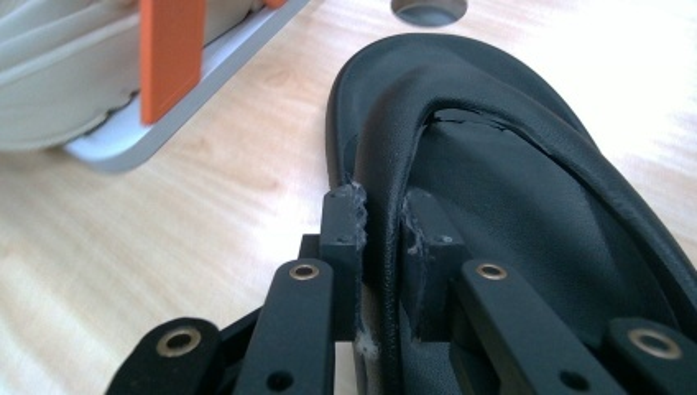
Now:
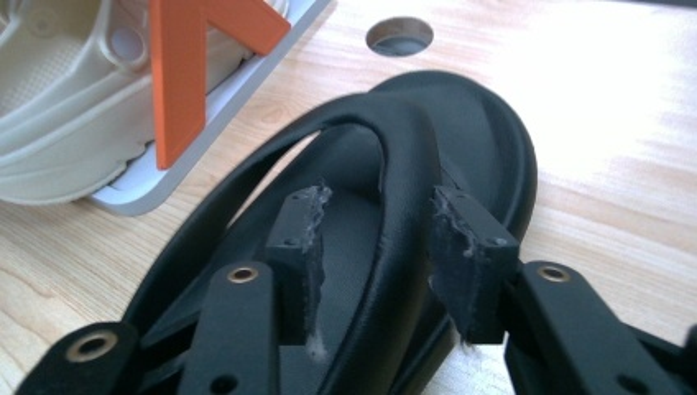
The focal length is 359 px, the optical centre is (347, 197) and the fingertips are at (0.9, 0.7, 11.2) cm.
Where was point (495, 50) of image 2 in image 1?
[534, 31]
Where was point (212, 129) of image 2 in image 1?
[208, 85]
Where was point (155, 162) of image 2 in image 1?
[139, 115]
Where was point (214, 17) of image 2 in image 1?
out of view
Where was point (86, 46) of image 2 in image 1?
out of view
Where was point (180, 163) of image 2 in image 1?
[167, 120]
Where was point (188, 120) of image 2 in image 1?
[180, 72]
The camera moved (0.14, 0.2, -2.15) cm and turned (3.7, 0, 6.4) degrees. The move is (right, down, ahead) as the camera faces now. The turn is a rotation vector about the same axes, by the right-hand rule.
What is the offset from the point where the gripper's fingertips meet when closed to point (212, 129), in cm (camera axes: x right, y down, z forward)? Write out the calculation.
In image 1: (208, 85)
Lens distortion: small
Corrected for the turn = (208, 85) rotated by (-3.7, 0, -6.4) degrees = (200, 126)
Shift in x = 200 − 212 = -12 px
Pixels from centre = 200 − 347 = -147 px
Depth = (focal length × move right − pixels from centre × move ahead) ÷ shift = (359 × 0.14 − (-147) × (-2.15)) ÷ (-12) = (50.26 − 316.05) ÷ (-12) = -265.79 ÷ (-12) = 22.1 cm
Right of the camera = (x − centre x) × depth ÷ focal length = (212 − 347) × 22.1 ÷ 359 = -8.3 cm
Down from the camera = (y − centre y) × depth ÷ focal length = (129 − 197) × 22.1 ÷ 359 = -4.2 cm
Offset = (right, down, depth) − fingertips = (-8.3, -4.2, 22.1) − (0.9, 0.7, 11.2) = (-9.2, -4.9, 10.9) cm
Between the fingers? no
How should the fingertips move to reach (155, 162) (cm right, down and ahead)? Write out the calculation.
In image 1: (139, 115)
Lens distortion: small
Corrected for the turn = (139, 115) rotated by (-3.7, 0, -6.4) degrees = (135, 162)
Shift in x = 135 − 155 = -20 px
Pixels from centre = 135 − 347 = -212 px
Depth = (focal length × move right − pixels from centre × move ahead) ÷ shift = (359 × 0.14 − (-212) × (-2.15)) ÷ (-20) = (50.26 − 455.8) ÷ (-20) = -405.54 ÷ (-20) = 20.3 cm
Right of the camera = (x − centre x) × depth ÷ focal length = (155 − 347) × 20.3 ÷ 359 = -10.9 cm
Down from the camera = (y − centre y) × depth ÷ focal length = (162 − 197) × 20.3 ÷ 359 = -2.0 cm
Offset = (right, down, depth) − fingertips = (-10.9, -2.0, 20.3) − (0.9, 0.7, 11.2) = (-11.8, -2.7, 9.1) cm
Between the fingers? no
